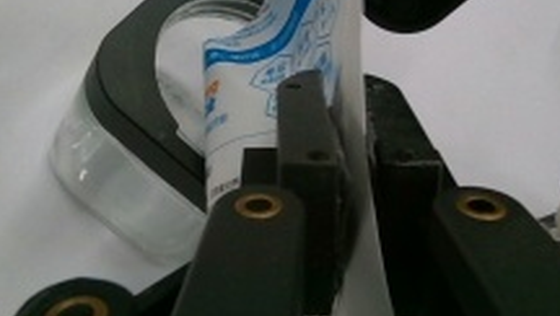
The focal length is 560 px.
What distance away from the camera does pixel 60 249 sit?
205 mm

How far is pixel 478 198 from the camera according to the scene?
0.077 meters

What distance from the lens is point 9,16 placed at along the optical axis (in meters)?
0.222

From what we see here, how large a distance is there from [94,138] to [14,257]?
66 millimetres

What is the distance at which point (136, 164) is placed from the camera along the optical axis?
160mm

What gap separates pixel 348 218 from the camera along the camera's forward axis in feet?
0.296

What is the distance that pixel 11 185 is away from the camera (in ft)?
0.666

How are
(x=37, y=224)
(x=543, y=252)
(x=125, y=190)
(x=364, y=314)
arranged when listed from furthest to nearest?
(x=37, y=224) → (x=125, y=190) → (x=364, y=314) → (x=543, y=252)

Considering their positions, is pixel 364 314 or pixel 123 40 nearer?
pixel 364 314

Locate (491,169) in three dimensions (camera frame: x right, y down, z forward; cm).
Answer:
(12.7, 0.7, 34.0)

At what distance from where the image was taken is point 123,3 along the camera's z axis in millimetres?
250

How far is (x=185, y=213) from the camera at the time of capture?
0.174 m

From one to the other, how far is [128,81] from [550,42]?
382mm

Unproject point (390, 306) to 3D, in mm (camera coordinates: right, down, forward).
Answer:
(16, 22, 85)

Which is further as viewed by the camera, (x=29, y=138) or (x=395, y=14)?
(x=29, y=138)

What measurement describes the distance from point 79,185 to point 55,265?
0.104 ft

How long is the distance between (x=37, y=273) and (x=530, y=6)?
0.397 m

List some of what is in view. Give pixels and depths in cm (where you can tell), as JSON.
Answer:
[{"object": "jar", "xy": [130, 177], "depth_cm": 16.9}, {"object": "pouch", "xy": [299, 9]}]
